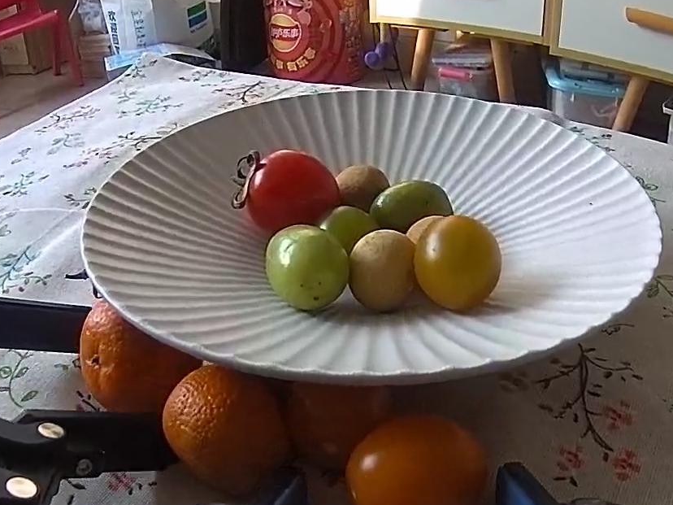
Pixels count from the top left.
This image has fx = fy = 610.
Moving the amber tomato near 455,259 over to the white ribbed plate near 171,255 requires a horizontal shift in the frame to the left.
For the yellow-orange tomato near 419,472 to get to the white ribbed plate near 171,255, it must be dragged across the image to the left.
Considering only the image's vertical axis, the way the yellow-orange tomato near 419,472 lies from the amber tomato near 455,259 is down.
